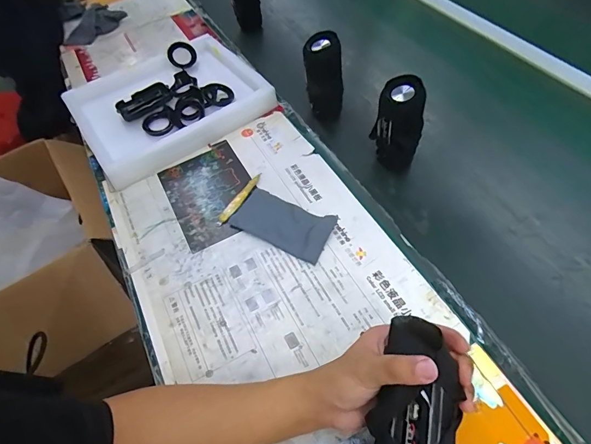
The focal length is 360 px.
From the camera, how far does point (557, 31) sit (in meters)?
1.080

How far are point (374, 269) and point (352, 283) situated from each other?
3.9cm

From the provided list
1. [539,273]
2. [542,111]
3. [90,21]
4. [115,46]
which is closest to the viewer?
[539,273]

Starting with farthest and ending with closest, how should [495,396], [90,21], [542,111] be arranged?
[90,21] → [542,111] → [495,396]

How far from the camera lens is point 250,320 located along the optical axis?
49.2 centimetres

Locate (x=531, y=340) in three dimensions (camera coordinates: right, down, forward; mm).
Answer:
(289, 146, 453)

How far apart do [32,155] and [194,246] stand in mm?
517

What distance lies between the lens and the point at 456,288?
1.629 feet

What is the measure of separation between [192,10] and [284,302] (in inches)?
36.39

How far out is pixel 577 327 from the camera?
1.531 feet

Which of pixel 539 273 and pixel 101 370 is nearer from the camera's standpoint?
pixel 539 273

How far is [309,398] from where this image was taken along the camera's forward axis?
362 mm

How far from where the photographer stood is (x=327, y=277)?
52.3cm

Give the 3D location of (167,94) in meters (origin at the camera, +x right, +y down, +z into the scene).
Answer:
(-0.262, -0.259, 0.743)

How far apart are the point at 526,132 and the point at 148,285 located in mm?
718

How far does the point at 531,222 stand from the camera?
0.581 metres

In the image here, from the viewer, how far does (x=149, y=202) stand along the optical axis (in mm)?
626

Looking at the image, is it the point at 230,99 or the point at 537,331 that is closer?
the point at 537,331

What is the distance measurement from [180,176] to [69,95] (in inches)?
13.32

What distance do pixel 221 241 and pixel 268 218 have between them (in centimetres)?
8.2

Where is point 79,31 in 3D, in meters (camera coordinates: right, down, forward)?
(-0.626, -0.550, 1.051)

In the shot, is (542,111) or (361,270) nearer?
(361,270)

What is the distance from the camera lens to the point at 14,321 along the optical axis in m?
0.622
